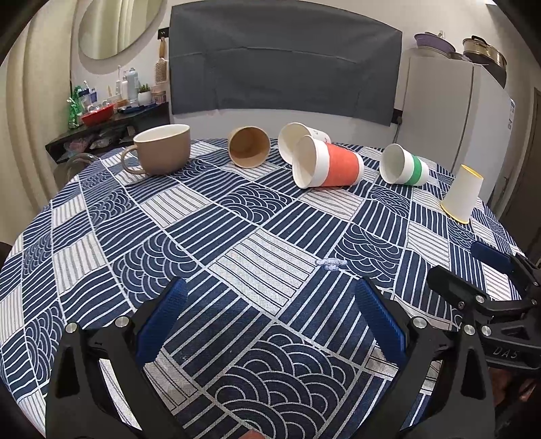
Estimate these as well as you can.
1. How far off is the tan mug near x=164, y=148 from whoever took this picture? Tell me briefly.
The camera is 26.8 cm from the tan mug near x=164, y=148.
2. Which one is more distant from the lens: the cluttered shelf near x=111, y=114 or the brown paper cup near x=248, y=146? Tell me briefly.
Farther: the cluttered shelf
3. how far away is the surface at x=203, y=211 from the surface at x=366, y=378
Tell me briefly.
23.0 cm
4. State how much farther from the camera the green-banded cup near x=404, y=165 is than the surface at x=203, y=211. Tell me briefly.
About 5.2 cm.
5. Which of the surface at x=433, y=173 and the surface at x=444, y=200 is at the front, depth-wise? Tell me briefly.
The surface at x=444, y=200 is closer.
